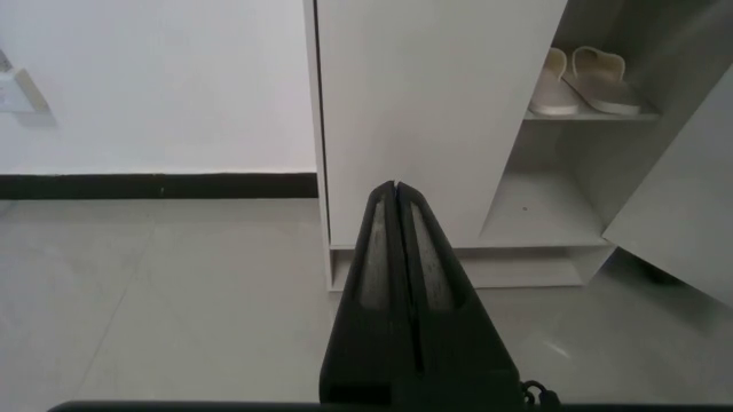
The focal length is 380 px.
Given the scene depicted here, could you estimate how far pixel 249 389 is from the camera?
538mm

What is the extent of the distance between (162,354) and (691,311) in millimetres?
868

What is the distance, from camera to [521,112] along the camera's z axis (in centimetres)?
40.9

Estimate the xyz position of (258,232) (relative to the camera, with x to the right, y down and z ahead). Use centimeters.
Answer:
(-20.7, 4.4, 73.0)

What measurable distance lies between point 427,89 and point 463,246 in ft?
0.90

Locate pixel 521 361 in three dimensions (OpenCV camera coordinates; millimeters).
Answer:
(239, 232, 578)

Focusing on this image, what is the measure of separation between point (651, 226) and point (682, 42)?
238 mm

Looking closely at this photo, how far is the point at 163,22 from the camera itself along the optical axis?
1.834 feet

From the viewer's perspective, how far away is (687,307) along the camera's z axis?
64.8 cm

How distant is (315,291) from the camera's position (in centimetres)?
65.1

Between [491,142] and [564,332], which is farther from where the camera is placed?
[564,332]

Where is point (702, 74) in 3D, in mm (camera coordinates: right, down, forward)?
(388, -155, 435)

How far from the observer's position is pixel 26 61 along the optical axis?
1.948 feet

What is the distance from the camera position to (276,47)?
0.59m

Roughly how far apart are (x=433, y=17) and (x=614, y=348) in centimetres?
57.9

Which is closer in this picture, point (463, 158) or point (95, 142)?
point (463, 158)

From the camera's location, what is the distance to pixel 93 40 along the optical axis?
0.57 m

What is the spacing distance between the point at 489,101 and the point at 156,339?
0.59 metres

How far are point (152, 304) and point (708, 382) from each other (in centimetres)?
87.5

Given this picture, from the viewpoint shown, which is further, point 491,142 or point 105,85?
point 105,85

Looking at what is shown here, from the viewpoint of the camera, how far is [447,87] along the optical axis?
37.7 centimetres
